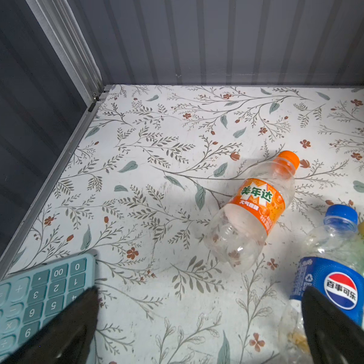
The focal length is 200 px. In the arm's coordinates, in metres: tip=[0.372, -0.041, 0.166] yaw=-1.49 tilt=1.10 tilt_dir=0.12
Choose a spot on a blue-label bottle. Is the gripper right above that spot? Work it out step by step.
Blue-label bottle: pixel (339, 284)
Going straight down, the gripper lands at: (207, 323)
Gap right in the image ≈ 0.115 m
Gap up in the image ≈ 0.022 m
Image right, in the arm's axes = (cos(yaw), sin(yaw)) = (cos(-1.49), sin(-1.49)) = (0.081, -0.997)
Image up, in the arm's axes = (-sin(yaw), cos(yaw)) = (0.997, 0.081)
Move = gap right * image right + gap up * image up = 0.115 * (0.081, -0.997) + 0.022 * (0.997, 0.081) = (0.031, -0.113) m
New position = tip + move = (0.372, -0.041) + (0.031, -0.113) = (0.403, -0.154) m
Distance to move = sqrt(0.031^2 + (-0.113)^2) = 0.117 m
Lined up (within 0.02 m)? 0.117 >= 0.02, so no
